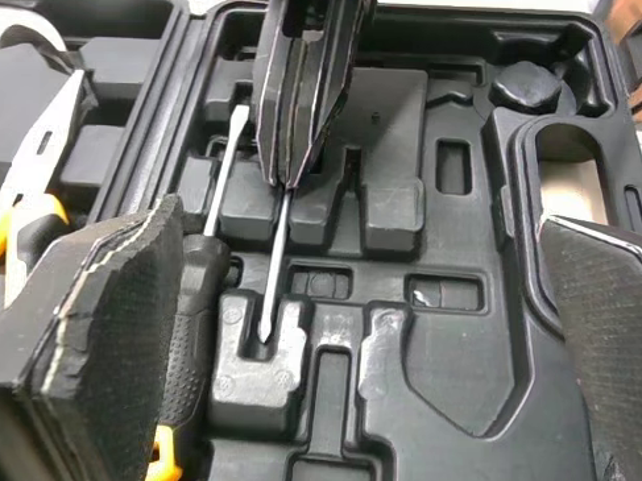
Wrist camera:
What's the distance to the surface at (447, 424) from the camera position?
153 mm
What's the distance to the surface at (641, 193) from the camera position?
192 mm
What's the distance to the surface at (344, 140) from the camera position?
220 mm
What's the distance to the surface at (208, 339) from the camera position?
173 mm
What's the distance to the surface at (542, 86) from the camera position?
237 mm
What's the distance to the surface at (278, 227) from the camera position?
199 mm
What is the distance between the camera and the surface at (235, 177)?
212 mm
